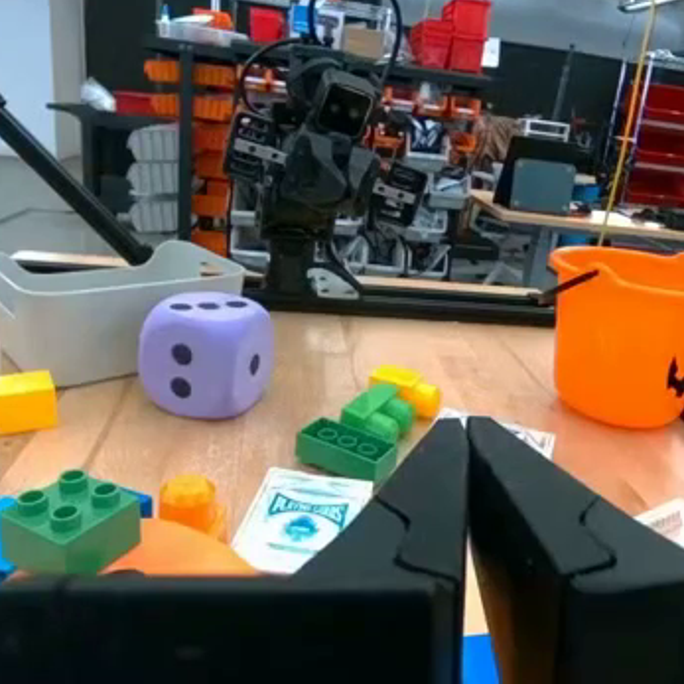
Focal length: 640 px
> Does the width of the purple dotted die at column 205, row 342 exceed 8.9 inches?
No
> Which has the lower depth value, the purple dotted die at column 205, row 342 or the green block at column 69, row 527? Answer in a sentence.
The green block is in front.
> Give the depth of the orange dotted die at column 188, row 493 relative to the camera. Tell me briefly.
12.1 inches.
